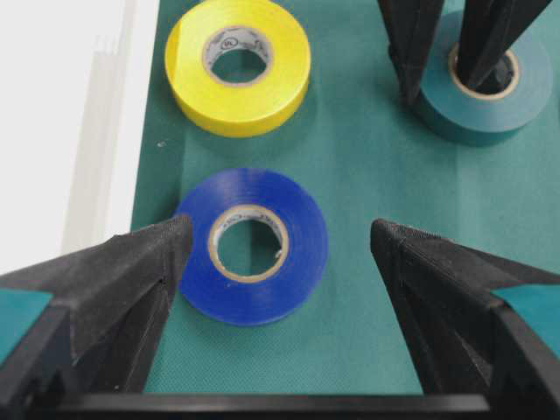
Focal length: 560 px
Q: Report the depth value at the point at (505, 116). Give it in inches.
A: About 10.7 inches from the camera.
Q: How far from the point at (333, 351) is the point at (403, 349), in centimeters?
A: Around 3.3 centimeters, point to point.
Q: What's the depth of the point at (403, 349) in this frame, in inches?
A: 10.3 inches or so.
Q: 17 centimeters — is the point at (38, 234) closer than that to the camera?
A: no
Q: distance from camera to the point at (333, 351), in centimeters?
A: Somewhere near 26.1 centimeters.
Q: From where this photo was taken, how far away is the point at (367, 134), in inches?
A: Estimated at 11.5 inches.
